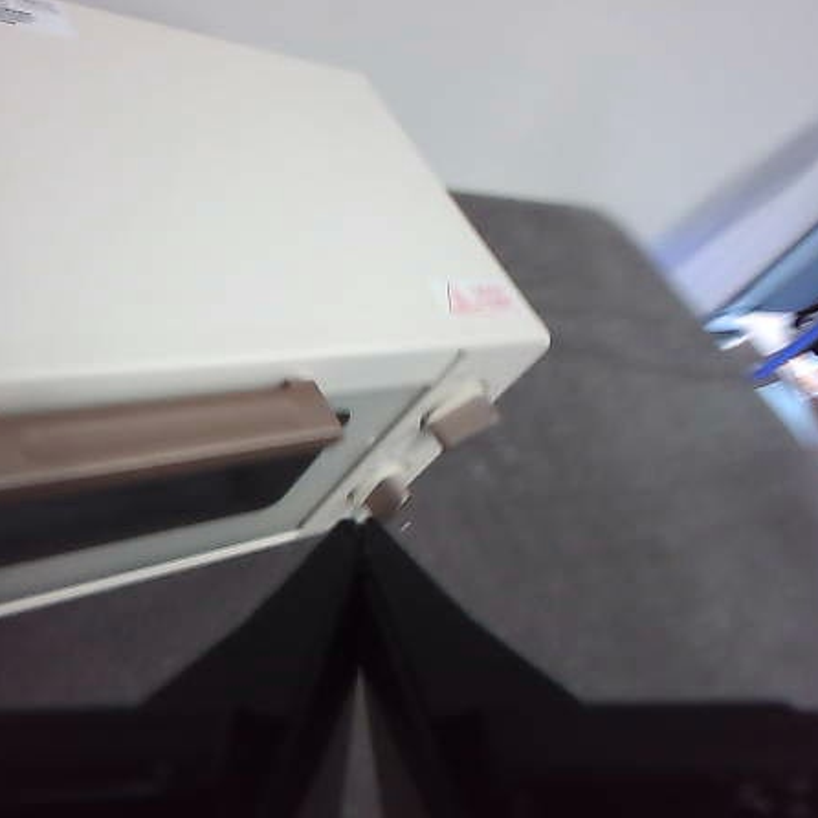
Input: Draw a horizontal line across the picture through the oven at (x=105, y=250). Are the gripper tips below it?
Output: yes
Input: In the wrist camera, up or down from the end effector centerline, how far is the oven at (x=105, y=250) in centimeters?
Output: 1.2 up
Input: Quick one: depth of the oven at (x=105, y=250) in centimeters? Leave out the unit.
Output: 28.7
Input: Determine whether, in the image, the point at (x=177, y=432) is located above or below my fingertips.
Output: above
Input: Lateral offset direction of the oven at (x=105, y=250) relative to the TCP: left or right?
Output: left
